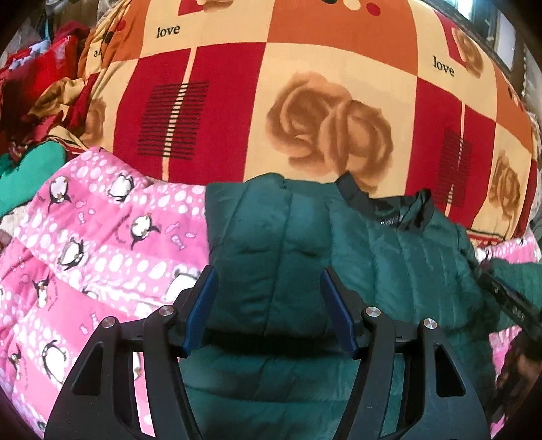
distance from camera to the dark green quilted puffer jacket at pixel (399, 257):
203 mm.
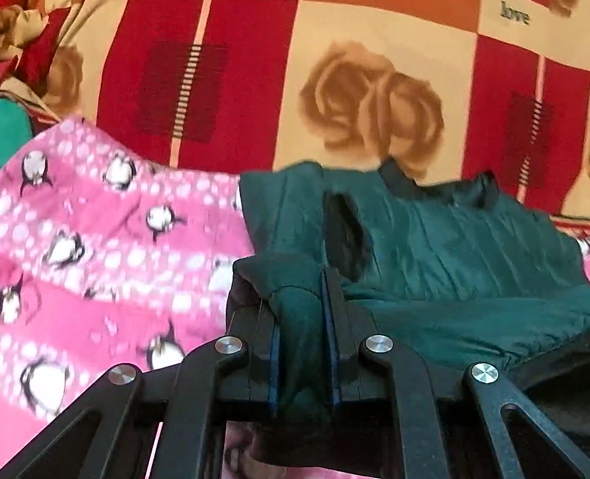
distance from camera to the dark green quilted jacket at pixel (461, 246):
330 mm.
